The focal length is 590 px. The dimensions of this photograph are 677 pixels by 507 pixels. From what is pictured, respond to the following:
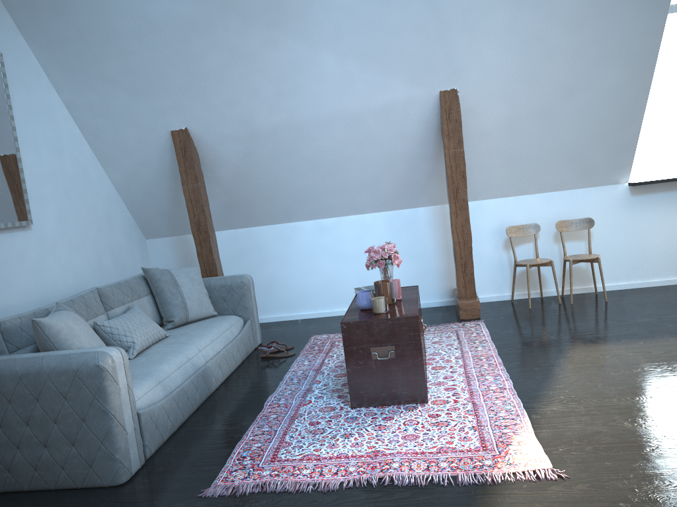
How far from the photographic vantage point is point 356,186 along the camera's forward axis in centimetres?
529

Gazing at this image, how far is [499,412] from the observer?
293cm

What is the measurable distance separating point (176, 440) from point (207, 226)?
92.5 inches

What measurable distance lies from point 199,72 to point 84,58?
0.86m

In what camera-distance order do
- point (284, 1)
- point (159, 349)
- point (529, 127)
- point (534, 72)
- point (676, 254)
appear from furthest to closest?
point (676, 254) → point (529, 127) → point (534, 72) → point (284, 1) → point (159, 349)

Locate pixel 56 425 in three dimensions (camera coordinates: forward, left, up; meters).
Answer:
(2.63, 1.27, -0.77)

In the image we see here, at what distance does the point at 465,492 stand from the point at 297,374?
6.17ft

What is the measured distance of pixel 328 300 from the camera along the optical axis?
5692mm

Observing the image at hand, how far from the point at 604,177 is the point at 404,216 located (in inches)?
70.1

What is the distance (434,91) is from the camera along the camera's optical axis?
456cm

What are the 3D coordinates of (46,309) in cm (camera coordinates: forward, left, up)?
(331, 165, -32)

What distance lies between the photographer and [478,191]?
17.4ft

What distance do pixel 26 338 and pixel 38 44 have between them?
96.7 inches

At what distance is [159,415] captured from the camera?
3.04 metres

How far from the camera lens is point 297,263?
5.69m

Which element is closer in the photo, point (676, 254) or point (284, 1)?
point (284, 1)

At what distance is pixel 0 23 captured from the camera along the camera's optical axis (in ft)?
13.4

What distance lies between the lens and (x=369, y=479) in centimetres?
241

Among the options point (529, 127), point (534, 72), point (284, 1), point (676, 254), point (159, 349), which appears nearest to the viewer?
point (159, 349)

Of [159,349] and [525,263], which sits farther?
[525,263]

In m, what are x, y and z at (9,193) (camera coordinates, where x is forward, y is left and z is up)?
(3.93, 2.21, 0.40)

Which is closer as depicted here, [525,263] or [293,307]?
[525,263]

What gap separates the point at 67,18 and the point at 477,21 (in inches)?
115
